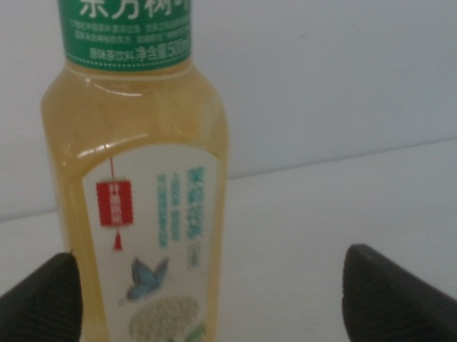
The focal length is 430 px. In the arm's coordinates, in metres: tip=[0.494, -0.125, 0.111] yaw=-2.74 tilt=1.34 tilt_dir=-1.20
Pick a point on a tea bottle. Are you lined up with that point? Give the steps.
Tea bottle: pixel (141, 190)
Where the gripper would land, going straight down: below the picture
Offset right in the picture ~ -0.022 m
Offset up in the picture ~ 0.032 m
Picture right, in the arm's axes = (cos(yaw), sin(yaw)) = (cos(-2.74), sin(-2.74)) = (-0.920, -0.391)
Picture up, in the arm's axes = (-sin(yaw), cos(yaw)) = (0.391, -0.920)
Move = offset right * picture right + offset up * picture up = -0.022 * (-0.920, -0.391) + 0.032 * (0.391, -0.920) = (0.033, -0.021) m
Target = tip + move = (0.494, -0.125) + (0.033, -0.021) = (0.527, -0.146) m
Distance to move = sqrt(0.033**2 + (-0.021)**2) = 0.039 m
Lined up (within 0.02 m)? 0.039 >= 0.02, so no
